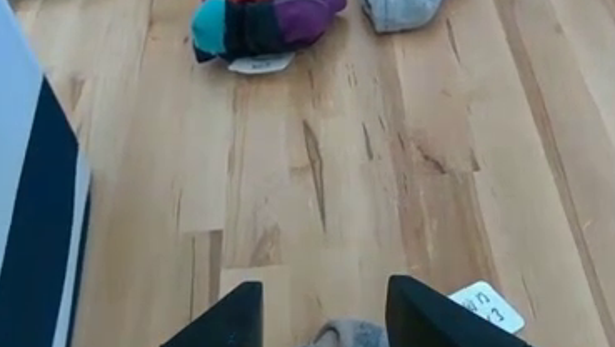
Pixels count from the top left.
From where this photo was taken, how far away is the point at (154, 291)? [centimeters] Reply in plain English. It's about 36.8 centimetres away.
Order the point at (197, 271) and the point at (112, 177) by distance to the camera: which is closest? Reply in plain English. The point at (197, 271) is closest.
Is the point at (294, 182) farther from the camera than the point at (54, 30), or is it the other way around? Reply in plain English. It's the point at (54, 30).
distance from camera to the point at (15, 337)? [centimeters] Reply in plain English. I'd say 28.2 centimetres.
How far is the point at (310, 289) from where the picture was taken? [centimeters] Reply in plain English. 35.3 centimetres, roughly.
